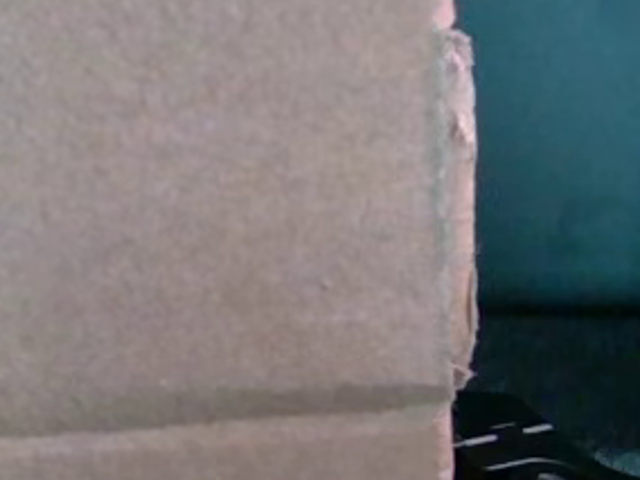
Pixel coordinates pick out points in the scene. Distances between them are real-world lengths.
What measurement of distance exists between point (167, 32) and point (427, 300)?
33 mm

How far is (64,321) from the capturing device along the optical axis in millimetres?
88

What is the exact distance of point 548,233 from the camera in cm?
37.6

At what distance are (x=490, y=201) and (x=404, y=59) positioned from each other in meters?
0.29

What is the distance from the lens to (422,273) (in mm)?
91

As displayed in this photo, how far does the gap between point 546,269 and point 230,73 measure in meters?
0.31

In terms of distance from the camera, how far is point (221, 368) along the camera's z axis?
3.60 inches

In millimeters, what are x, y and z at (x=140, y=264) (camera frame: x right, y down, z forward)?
(-16, 2, 87)

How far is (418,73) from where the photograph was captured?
0.281ft

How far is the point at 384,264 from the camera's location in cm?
9.0

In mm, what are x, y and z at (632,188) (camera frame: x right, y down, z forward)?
(108, -17, 372)

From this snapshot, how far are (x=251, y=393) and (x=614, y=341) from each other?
0.29 metres

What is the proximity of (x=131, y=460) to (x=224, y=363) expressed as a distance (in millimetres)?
14

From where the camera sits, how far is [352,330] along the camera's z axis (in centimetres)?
9.2

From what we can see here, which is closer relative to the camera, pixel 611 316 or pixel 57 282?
pixel 57 282

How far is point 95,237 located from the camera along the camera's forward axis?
0.09 meters

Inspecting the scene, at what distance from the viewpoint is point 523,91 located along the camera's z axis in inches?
14.13

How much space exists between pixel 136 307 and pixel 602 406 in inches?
10.56

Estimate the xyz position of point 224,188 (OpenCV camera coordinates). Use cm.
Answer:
(-0.9, -0.4, 8.6)
